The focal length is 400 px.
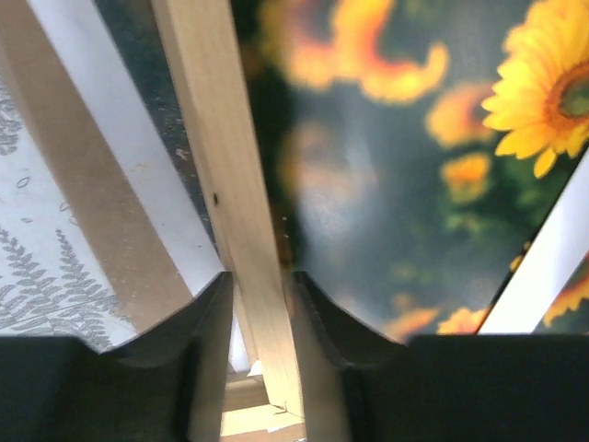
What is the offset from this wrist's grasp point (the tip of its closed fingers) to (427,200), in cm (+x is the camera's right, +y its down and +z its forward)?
(6.1, -2.8, 0.4)

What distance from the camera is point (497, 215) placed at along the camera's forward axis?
0.520ft

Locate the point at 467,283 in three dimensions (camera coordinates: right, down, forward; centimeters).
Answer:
(7.3, 2.6, 17.1)

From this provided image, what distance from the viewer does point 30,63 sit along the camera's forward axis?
0.381ft

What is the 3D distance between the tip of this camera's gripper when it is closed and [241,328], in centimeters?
3.0

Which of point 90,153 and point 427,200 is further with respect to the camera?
point 427,200

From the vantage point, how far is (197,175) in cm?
13.7

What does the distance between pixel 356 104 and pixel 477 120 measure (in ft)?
0.143

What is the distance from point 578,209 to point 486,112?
60mm

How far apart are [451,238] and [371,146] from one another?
0.172ft

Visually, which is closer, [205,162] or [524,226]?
[205,162]

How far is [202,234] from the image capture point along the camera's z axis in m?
0.146

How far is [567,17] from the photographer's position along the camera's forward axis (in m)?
0.130

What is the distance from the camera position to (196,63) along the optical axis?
0.356 feet

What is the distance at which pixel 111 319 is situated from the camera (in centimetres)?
16.0

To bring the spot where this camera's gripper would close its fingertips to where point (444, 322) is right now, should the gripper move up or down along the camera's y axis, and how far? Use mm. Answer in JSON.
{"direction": "down", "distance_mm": 25}

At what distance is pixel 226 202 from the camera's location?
0.414ft

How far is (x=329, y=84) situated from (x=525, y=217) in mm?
96

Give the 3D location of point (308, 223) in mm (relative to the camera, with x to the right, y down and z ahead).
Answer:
(5, 1, 150)

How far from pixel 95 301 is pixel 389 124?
0.435 feet

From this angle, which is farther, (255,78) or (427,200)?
(427,200)

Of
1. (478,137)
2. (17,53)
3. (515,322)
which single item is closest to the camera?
(17,53)

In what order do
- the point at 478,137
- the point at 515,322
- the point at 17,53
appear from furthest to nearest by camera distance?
the point at 515,322, the point at 478,137, the point at 17,53

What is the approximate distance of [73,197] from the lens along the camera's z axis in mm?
136

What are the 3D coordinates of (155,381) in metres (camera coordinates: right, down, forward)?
(-0.016, 0.019, 0.046)

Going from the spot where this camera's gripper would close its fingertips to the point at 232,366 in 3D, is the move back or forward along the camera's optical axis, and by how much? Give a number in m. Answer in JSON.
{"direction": "forward", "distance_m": 0.025}

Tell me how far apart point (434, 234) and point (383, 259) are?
22 mm
